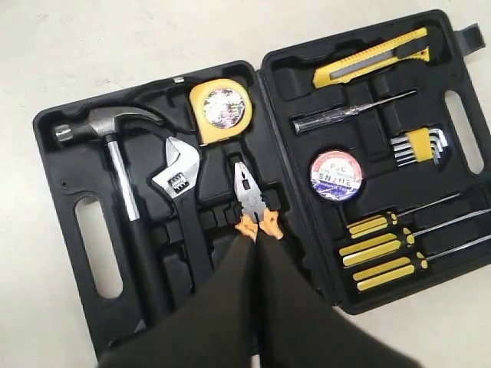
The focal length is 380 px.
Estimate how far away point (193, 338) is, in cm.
6.2
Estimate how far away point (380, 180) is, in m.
0.39
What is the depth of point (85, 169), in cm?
35.1
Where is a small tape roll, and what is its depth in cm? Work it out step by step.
Location: (336, 175)
Endpoints: (317, 157), (354, 194)
Span in pixels = √((354 - 317)² + (194 - 157)²) = 52 px
True span ≈ 5.1 cm
Distance from the camera = focal length × true span / span in pixels = 380 × 5.1 / 52 = 37.3 cm
